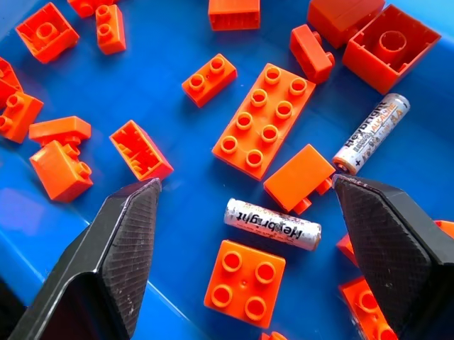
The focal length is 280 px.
[request] Estimate the battery near <363, 143>'s real width, not how big it looks in the image. Measure in millimetres. Tell me briefly.
[reply] It measures about 13 millimeters.
[request] Where along the depth axis is the battery near <363, 143>, counting from the camera in millimetres? Tell me briefly.
[reply] Around 137 millimeters.
